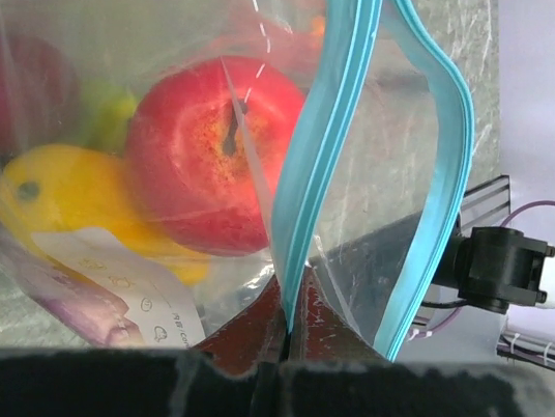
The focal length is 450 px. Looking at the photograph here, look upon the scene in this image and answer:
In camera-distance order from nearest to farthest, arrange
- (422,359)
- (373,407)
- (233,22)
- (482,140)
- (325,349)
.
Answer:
1. (373,407)
2. (325,349)
3. (233,22)
4. (422,359)
5. (482,140)

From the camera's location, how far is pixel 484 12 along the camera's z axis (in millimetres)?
618

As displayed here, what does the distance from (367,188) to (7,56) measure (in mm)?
331

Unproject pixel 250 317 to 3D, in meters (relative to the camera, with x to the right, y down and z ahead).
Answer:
(-0.006, 0.024, 0.097)

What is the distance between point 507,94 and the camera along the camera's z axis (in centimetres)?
67.8

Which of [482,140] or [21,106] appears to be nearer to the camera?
[21,106]

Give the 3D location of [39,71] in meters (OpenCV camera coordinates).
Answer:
(-0.132, -0.077, 0.264)

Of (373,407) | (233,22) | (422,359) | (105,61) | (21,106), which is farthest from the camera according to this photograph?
(422,359)

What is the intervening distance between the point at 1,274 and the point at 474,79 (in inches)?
23.72

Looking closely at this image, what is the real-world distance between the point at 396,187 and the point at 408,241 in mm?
73

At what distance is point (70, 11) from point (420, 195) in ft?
1.358

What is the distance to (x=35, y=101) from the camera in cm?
26.1

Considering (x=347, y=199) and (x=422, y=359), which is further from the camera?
(x=422, y=359)

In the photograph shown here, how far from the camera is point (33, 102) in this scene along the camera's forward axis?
0.856 ft

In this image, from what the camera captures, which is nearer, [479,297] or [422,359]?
[479,297]

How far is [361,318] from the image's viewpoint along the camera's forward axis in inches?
19.06

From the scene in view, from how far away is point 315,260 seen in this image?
429mm

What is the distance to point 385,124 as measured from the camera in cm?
48.7

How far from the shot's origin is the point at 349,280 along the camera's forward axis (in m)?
0.467

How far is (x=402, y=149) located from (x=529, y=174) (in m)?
0.310

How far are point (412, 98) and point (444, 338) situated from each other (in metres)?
0.339

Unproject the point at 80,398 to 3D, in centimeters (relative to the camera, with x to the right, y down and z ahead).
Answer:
(-1.4, 1.4, 3.3)

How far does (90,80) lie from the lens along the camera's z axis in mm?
280
